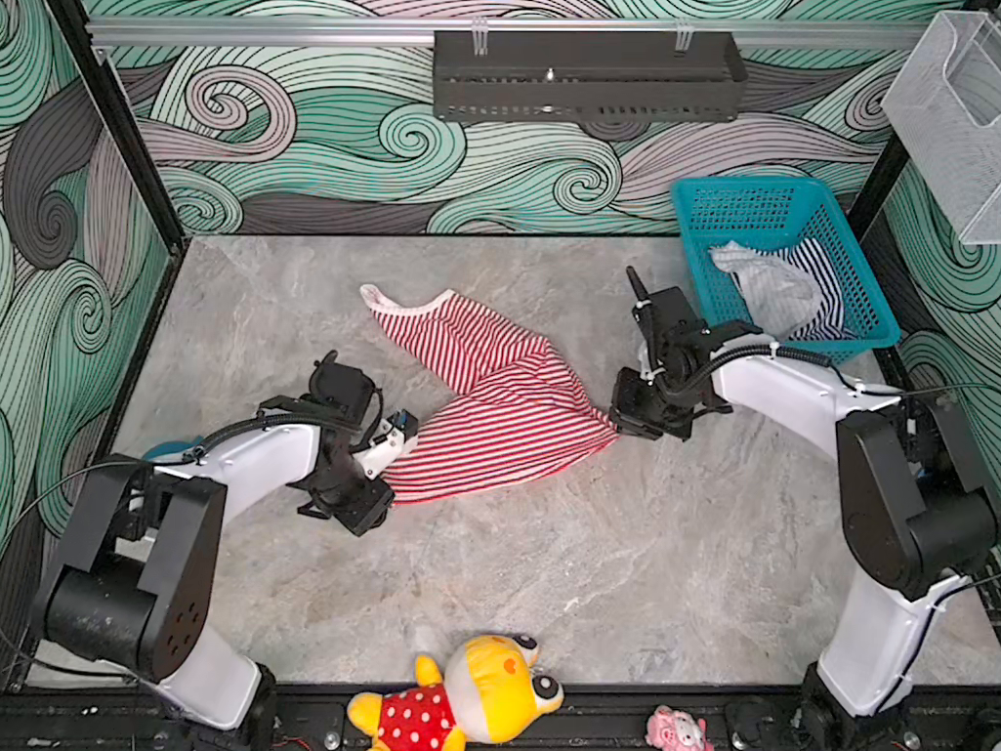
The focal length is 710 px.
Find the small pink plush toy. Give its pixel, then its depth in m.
(687, 743), 0.716 m
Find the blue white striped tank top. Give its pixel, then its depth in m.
(829, 324), 1.046 m
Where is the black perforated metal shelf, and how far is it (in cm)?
(683, 73), 97.0 cm
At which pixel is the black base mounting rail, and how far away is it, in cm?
(20, 745), 75.4 cm
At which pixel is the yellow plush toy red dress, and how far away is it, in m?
(490, 690), 0.715 m
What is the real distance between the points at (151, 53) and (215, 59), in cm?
8.7
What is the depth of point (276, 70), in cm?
103.8
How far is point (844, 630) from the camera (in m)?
0.629
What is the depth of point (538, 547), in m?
0.892
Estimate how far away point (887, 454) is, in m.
0.499
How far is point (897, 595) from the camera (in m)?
0.515
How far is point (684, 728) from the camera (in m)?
0.730
